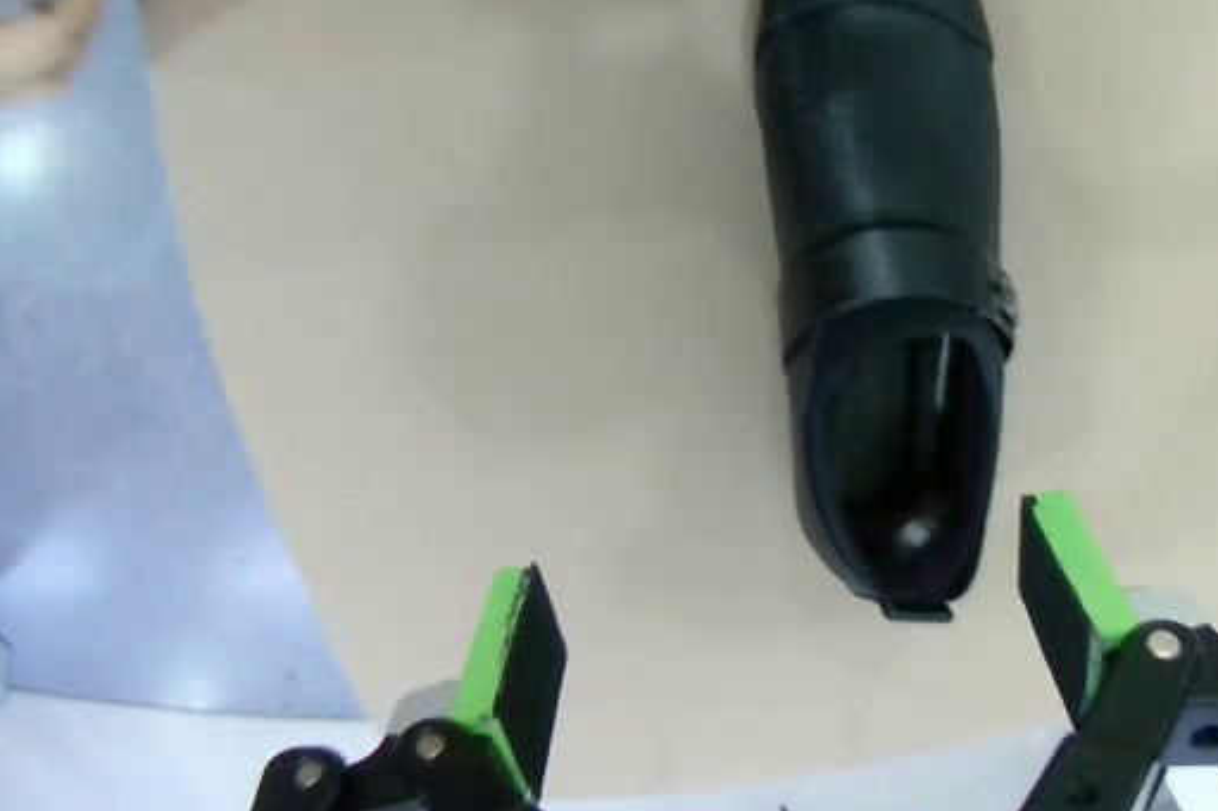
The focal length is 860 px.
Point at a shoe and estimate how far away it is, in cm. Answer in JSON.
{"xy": [871, 84], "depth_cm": 26.6}
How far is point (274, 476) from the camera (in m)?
0.345
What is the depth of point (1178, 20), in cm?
31.1
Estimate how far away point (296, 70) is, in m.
0.288
